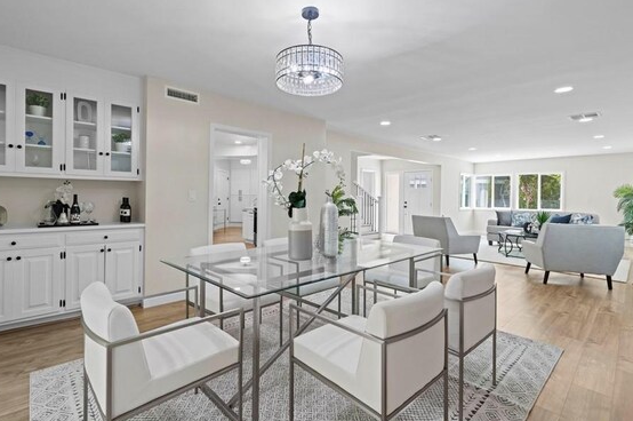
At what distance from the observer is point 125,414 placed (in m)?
1.32

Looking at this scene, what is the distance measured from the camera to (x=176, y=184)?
377 cm

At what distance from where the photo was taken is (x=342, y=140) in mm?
6789

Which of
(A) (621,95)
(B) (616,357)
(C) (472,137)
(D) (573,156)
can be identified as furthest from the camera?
(D) (573,156)

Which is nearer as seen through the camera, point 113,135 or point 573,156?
point 113,135

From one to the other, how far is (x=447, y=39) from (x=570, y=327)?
2.87m

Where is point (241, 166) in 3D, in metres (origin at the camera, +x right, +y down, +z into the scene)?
(-2.54, -1.50, 11.14)

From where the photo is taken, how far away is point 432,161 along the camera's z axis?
374 inches

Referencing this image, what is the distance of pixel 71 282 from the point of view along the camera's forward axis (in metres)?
3.09

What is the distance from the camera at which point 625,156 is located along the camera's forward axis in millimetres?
8713

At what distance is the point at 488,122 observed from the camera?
17.9 ft

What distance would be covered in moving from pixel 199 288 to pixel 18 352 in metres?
1.55

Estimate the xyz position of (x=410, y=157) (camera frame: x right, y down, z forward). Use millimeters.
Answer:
(2476, -1403, 8678)

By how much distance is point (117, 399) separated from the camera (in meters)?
1.30

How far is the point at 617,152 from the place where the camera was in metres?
8.66

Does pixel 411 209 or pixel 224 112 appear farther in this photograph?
pixel 411 209

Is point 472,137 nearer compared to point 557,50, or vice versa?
point 557,50

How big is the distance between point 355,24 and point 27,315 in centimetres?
362

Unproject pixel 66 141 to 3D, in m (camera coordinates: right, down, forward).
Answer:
(-2.41, -0.67, 3.15)

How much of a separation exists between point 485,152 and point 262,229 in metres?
7.05

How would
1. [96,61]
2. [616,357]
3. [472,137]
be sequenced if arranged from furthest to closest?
[472,137] → [96,61] → [616,357]

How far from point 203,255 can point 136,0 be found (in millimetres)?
1776

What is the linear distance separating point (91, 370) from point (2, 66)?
116 inches
